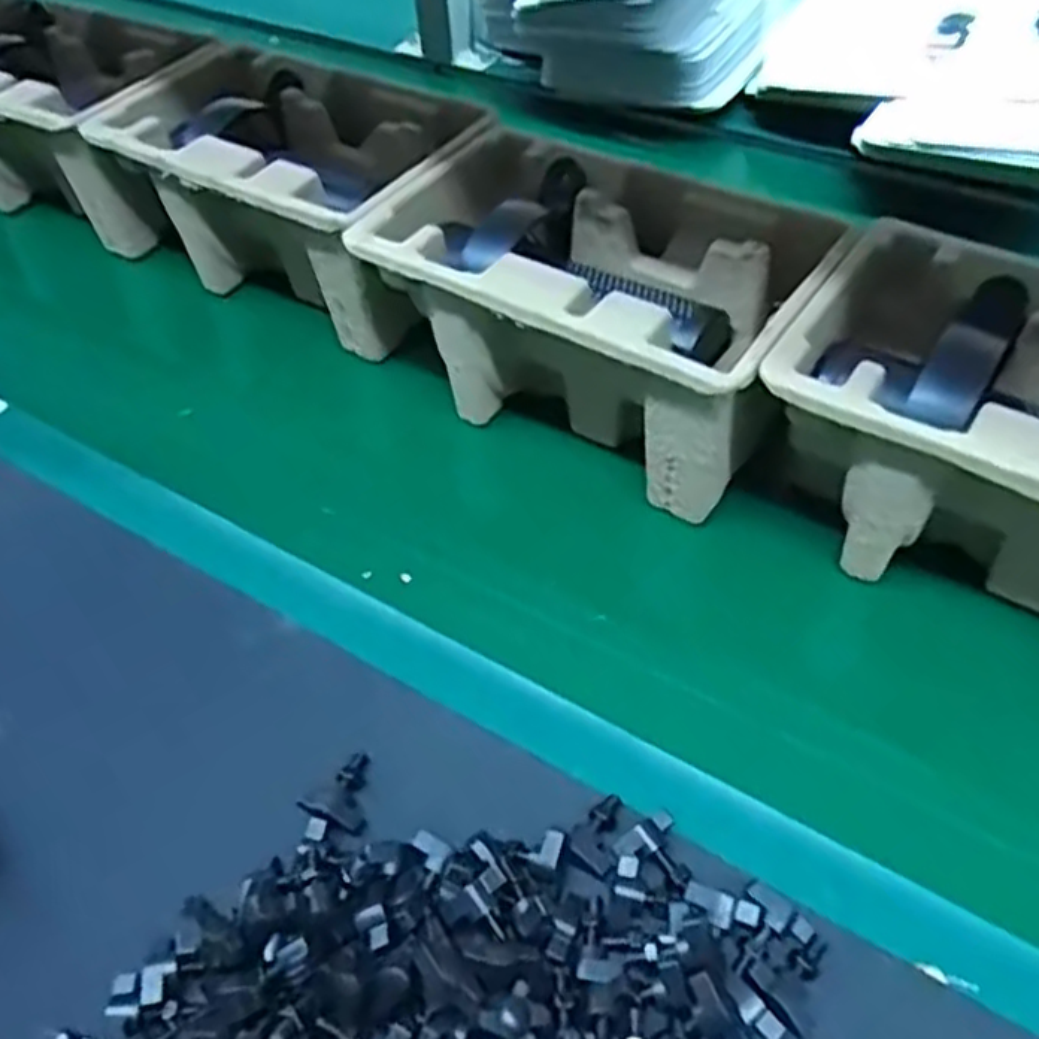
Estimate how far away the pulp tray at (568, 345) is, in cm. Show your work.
Edge pixels: (351, 227), (772, 421)
True size ≈ 25.1 cm
Size in the image = √((772 - 351)² + (421 - 227)²) = 464 px
Focal length ≈ 900 px
Depth = focal length · true size / size in the image = 900 · 25.1 / 464 = 48.7 cm
